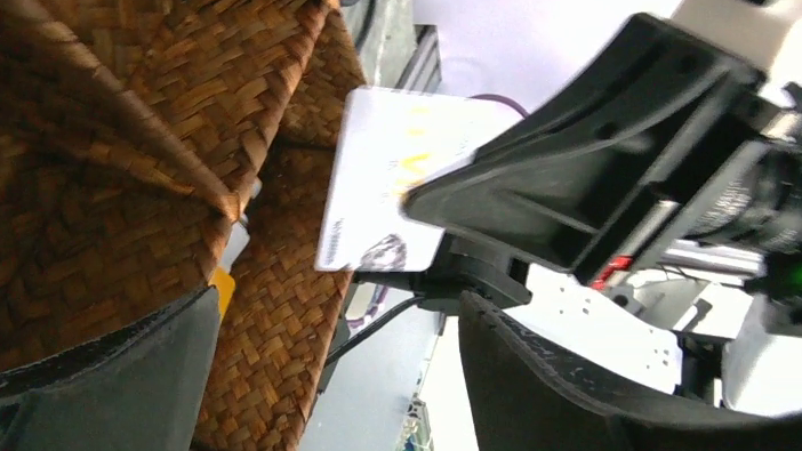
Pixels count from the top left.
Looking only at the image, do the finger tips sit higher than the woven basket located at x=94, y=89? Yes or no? No.
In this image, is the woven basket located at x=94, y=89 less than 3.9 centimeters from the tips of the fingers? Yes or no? no
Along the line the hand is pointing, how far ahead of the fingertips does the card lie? In the pointing direction, the distance still to close between the jaws and the card is 6.6 centimeters.
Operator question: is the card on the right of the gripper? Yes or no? yes
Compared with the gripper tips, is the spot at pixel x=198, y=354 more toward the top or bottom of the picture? The spot at pixel x=198, y=354 is nearer the bottom of the picture than the gripper tips.
